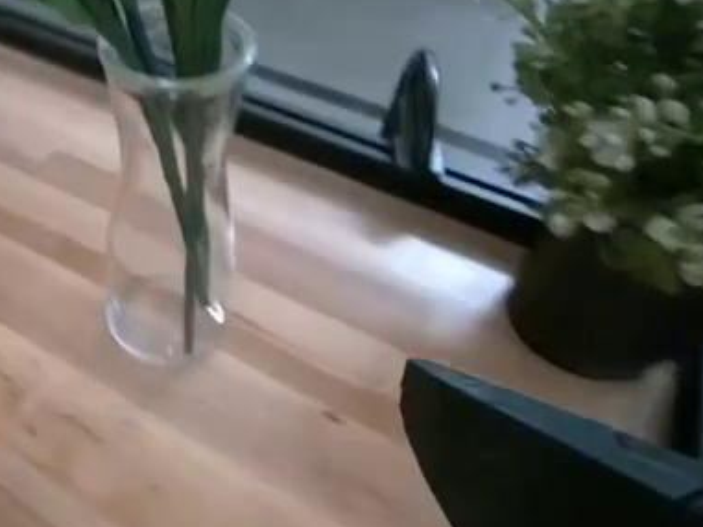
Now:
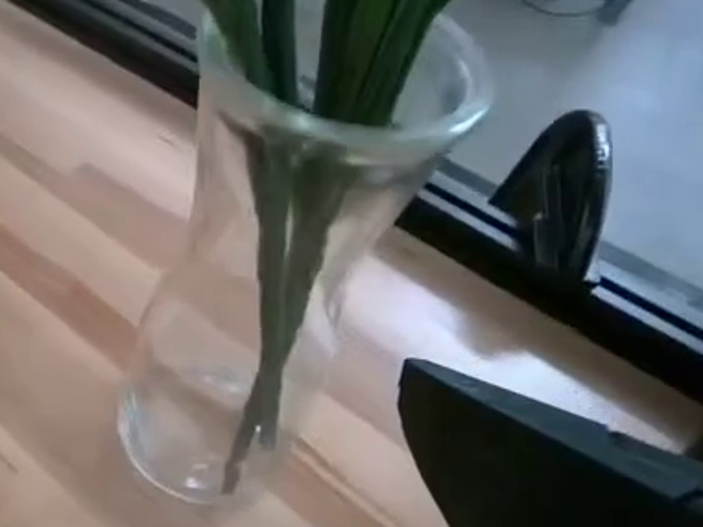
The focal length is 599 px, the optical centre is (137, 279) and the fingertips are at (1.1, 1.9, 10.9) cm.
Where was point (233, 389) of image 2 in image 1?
[178, 282]
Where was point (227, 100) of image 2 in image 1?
[123, 80]
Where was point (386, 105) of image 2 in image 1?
[212, 60]
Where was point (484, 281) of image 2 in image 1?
[369, 188]
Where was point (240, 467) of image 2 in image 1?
[192, 333]
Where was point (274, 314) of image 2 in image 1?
[186, 221]
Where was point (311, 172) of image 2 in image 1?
[180, 112]
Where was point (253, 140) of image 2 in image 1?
[142, 99]
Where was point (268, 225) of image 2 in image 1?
[164, 157]
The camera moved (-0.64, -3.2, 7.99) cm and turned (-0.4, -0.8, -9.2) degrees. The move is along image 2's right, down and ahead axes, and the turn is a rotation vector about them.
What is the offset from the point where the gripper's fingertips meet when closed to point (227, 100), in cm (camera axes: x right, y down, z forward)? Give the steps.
Same point in image 1: (123, 80)
Lens distortion: small
Without the rotation = (123, 80) rotated by (0.4, 0.8, 9.2) degrees = (164, 76)
Parallax in x = 164 - 227 = -63 px
Pixels from centre = 164 - 137 = 27 px
Depth = (focal length × move right - pixels from centre × move ahead) / parallax = (599 × (-0.64) - 27 × 7.99) / (-63) = (-383.36 - 215.73) / (-63) = -599.09 / (-63) = 9.5 cm
Right of the camera = (x - centre x) × depth / focal length = (227 - 137) × 9.5 / 599 = 1.4 cm
Down from the camera = (y - centre y) × depth / focal length = (100 - 279) × 9.5 / 599 = -2.8 cm
Offset = (right, down, depth) - fingertips = (1.4, -2.8, 9.5) - (1.1, 1.9, 10.9) = (0.3, -4.7, -1.4) cm
Is that point where the fingertips would close? no
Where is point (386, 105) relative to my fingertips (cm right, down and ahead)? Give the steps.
Same point in image 1: (212, 60)
Lens distortion: small
Without the rotation = (212, 60) rotated by (0.4, 0.8, 9.2) degrees = (255, 70)
Parallax in x = 255 - 386 = -131 px
Pixels from centre = 255 - 137 = 118 px
Depth = (focal length × move right - pixels from centre × move ahead) / parallax = (599 × (-0.64) - 118 × 7.99) / (-131) = (-383.36 - 942.82) / (-131) = -1326.18 / (-131) = 10.1 cm
Right of the camera = (x - centre x) × depth / focal length = (386 - 137) × 10.1 / 599 = 4.2 cm
Down from the camera = (y - centre y) × depth / focal length = (105 - 279) × 10.1 / 599 = -2.9 cm
Offset = (right, down, depth) - fingertips = (4.2, -2.9, 10.1) - (1.1, 1.9, 10.9) = (3.1, -4.8, -0.8) cm
Is that point where the fingertips would close? no
